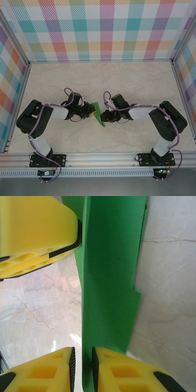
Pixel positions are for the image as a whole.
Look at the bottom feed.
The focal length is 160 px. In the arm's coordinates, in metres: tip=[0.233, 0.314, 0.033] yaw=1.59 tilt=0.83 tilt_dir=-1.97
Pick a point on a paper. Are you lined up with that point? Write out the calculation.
Paper: at (111, 277)
Spot straight below the gripper: (85, 354)
Offset right in the image ≈ 0.005 m
Offset up in the image ≈ 0.044 m
Image right, in the arm's axes = (cos(yaw), sin(yaw)) = (cos(1.59), sin(1.59)) = (-0.019, 1.000)
Image up, in the arm's axes = (-sin(yaw), cos(yaw)) = (-1.000, -0.019)
Move = offset right * image right + offset up * image up = 0.005 * (-0.019, 1.000) + 0.044 * (-1.000, -0.019) = (-0.044, 0.004) m
Goal = tip + move = (0.233, 0.314) + (-0.044, 0.004) = (0.189, 0.318) m
Length of the move = sqrt((-0.044)^2 + 0.004^2) = 0.044 m
Lined up (within 0.02 m)? 0.044 >= 0.02, so no
